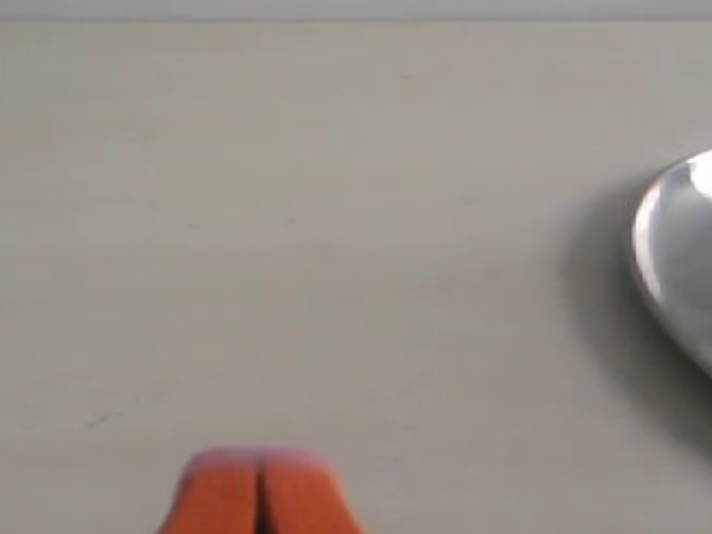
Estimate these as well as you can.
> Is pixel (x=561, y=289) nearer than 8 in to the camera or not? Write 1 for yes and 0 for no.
0
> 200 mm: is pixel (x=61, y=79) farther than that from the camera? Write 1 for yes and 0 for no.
1
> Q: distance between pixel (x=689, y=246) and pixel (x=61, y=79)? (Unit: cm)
approx. 33.2 cm
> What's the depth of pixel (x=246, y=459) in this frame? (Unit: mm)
approx. 358 mm
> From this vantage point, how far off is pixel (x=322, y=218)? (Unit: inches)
approx. 19.0 in
